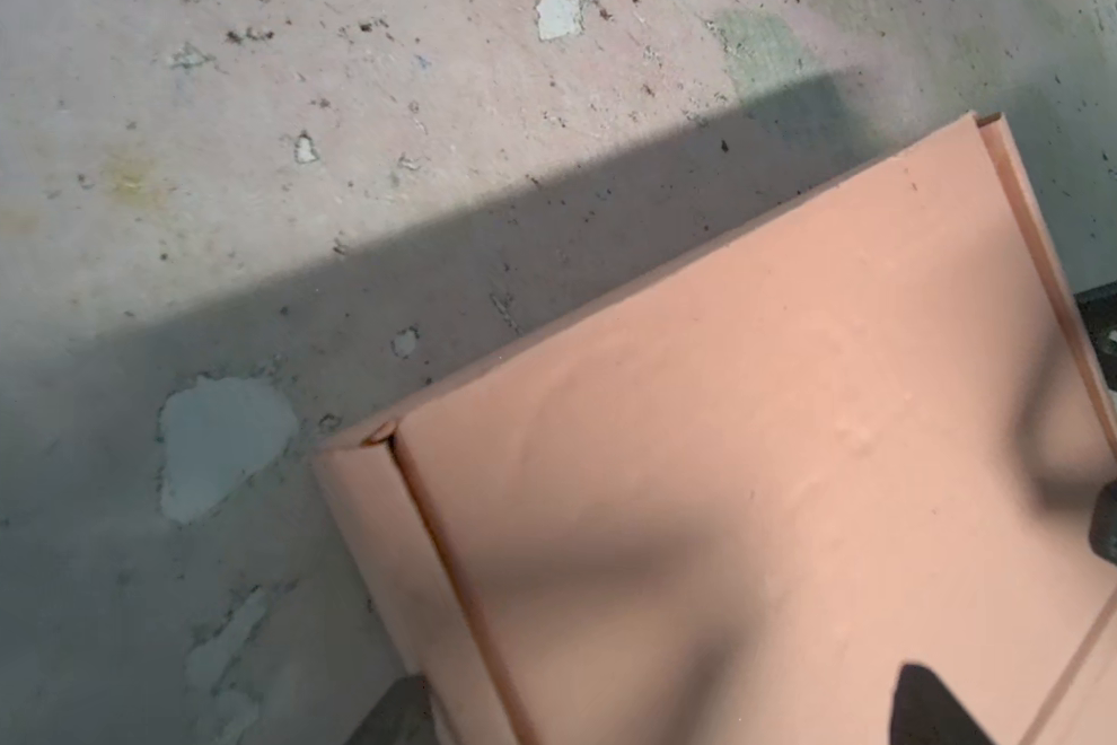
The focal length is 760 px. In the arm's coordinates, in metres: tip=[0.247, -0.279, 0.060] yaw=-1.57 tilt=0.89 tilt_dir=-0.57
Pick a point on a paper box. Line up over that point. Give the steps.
Paper box: pixel (750, 491)
Where the gripper would land: (612, 689)
Error right in the picture ~ 0.024 m
Error up in the picture ~ 0.023 m
Picture right, in the arm's axes = (cos(yaw), sin(yaw)) = (cos(-1.57), sin(-1.57)) = (0.001, -1.000)
Picture up, in the arm's axes = (-sin(yaw), cos(yaw)) = (1.000, 0.001)
Move = error right * picture right + error up * picture up = 0.024 * (0.001, -1.000) + 0.023 * (1.000, 0.001) = (0.023, -0.024) m
New position = tip + move = (0.247, -0.279) + (0.023, -0.024) = (0.270, -0.303) m
Distance to move = sqrt(0.023**2 + (-0.024)**2) = 0.033 m
Lined up before moving (within 0.02 m)? 0.033 >= 0.02, so no
